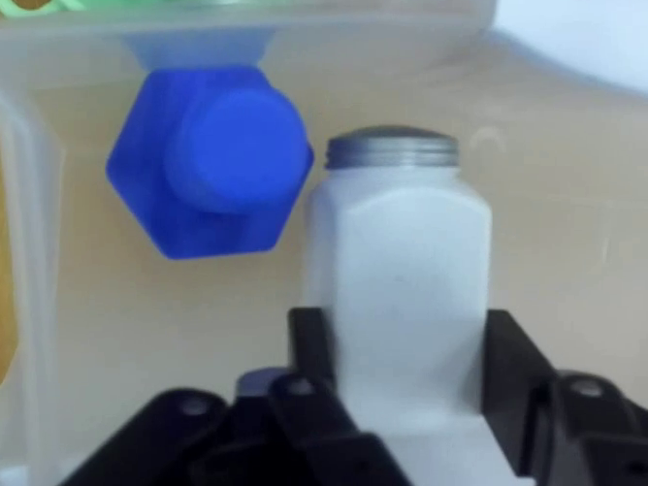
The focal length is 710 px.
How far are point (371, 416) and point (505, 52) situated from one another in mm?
80

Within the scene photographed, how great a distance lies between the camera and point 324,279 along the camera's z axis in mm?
158

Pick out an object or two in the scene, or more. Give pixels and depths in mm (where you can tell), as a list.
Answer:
- boxy white plastic bottle [411,251]: 155 mm
- block [212,160]

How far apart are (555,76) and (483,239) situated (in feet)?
0.128

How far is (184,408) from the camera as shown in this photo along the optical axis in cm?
11.5

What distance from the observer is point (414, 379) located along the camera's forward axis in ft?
0.517

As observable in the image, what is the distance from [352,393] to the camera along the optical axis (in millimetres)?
155

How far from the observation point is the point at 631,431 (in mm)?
113

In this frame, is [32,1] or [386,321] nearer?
[386,321]

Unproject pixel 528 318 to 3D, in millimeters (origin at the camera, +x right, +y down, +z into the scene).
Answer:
(60, 23, 216)

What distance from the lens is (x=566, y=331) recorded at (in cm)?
22.0

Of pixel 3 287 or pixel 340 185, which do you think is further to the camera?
pixel 3 287

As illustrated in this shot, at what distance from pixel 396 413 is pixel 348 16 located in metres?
0.087

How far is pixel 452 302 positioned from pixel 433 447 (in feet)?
0.109

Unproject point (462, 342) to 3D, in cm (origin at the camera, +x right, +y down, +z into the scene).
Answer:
(3.0, 2.2, 15.9)

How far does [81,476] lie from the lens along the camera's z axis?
98mm

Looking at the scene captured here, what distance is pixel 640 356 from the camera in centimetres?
22.9

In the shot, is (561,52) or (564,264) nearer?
(561,52)
